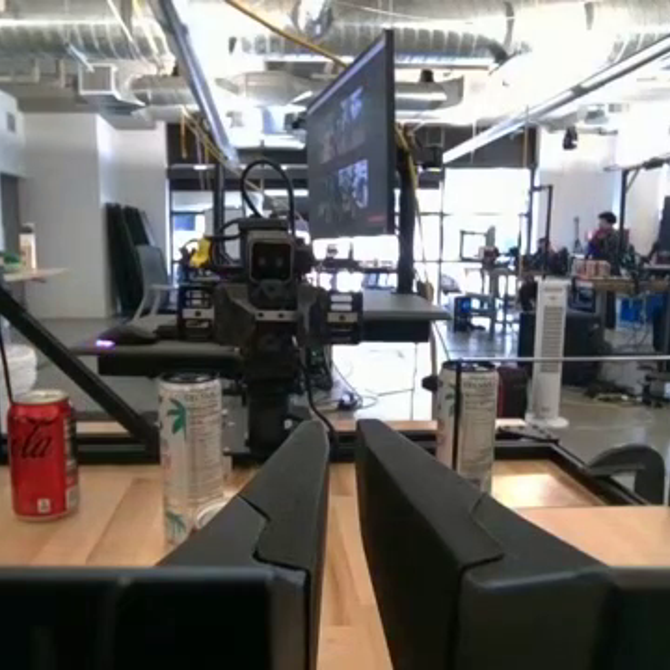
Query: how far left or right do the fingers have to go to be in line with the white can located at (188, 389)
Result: left by 99 millimetres
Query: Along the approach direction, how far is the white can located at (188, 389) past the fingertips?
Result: 387 millimetres
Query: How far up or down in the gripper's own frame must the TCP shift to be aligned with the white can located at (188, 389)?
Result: down by 174 millimetres
